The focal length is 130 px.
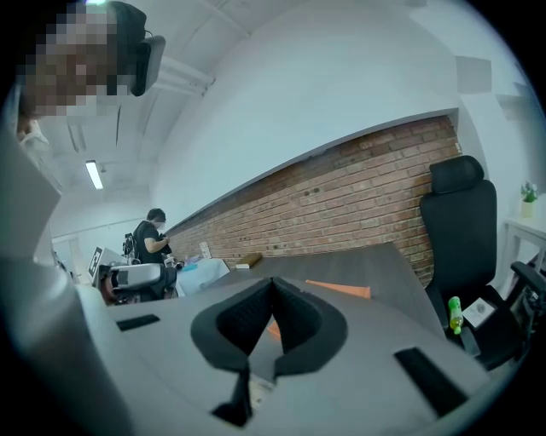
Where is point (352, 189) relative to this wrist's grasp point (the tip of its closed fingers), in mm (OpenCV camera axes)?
(491, -213, 589)

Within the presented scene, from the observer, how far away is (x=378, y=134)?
54.4cm

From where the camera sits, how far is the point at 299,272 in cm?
71.2

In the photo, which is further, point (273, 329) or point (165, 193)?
point (165, 193)

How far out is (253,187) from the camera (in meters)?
1.078

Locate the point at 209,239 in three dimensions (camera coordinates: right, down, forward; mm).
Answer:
(-865, 328, 1636)

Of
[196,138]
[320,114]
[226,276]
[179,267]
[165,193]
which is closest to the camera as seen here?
[320,114]

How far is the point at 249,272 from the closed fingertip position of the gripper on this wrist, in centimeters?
90.6

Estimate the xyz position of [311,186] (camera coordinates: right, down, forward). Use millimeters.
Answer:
(261, -200, 826)

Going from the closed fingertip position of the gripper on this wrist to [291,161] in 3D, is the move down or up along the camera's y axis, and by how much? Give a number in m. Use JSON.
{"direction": "up", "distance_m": 0.395}

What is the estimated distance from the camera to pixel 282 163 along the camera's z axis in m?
0.777

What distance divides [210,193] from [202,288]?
1.014m

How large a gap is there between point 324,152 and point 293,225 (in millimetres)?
554

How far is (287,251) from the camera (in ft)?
3.314

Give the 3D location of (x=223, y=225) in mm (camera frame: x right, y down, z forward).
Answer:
(-551, 107, 1394)

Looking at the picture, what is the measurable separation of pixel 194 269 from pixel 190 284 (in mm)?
223

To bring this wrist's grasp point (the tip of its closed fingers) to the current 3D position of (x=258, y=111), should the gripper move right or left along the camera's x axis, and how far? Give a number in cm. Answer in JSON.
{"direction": "left", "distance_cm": 9.3}

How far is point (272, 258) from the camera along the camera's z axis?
106.4 cm

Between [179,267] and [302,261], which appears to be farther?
[179,267]

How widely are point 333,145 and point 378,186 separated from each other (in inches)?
13.99

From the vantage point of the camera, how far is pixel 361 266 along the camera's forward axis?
533 millimetres

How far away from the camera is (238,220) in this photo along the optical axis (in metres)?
1.256

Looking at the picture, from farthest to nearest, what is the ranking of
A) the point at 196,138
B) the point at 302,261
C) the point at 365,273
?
the point at 196,138 > the point at 302,261 > the point at 365,273

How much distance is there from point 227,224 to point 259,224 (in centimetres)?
45.4

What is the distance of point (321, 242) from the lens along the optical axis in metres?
0.856

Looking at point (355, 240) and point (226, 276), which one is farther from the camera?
point (226, 276)

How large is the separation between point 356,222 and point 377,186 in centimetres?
25.0
